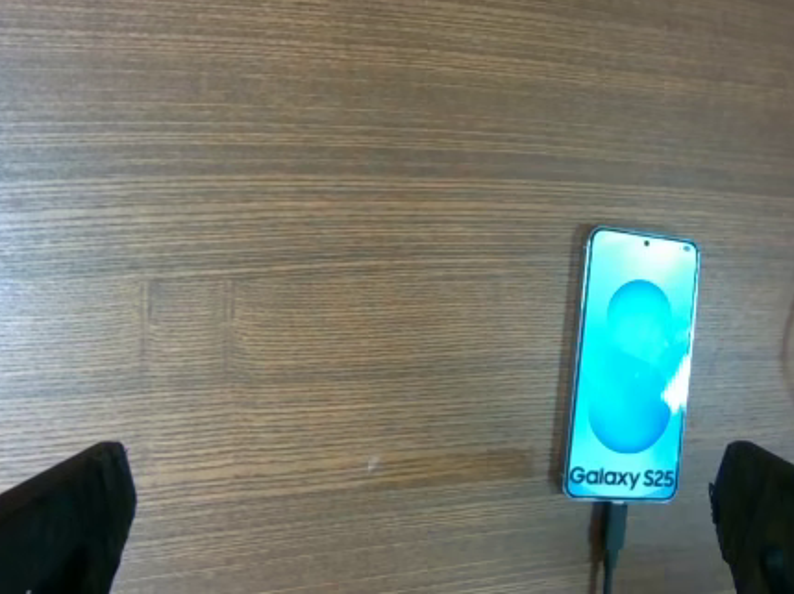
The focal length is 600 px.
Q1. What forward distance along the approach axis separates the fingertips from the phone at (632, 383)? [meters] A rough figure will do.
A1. approx. 0.19 m

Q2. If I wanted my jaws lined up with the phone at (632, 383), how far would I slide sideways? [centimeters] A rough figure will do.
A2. 11 cm right

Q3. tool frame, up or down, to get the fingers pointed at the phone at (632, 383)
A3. down

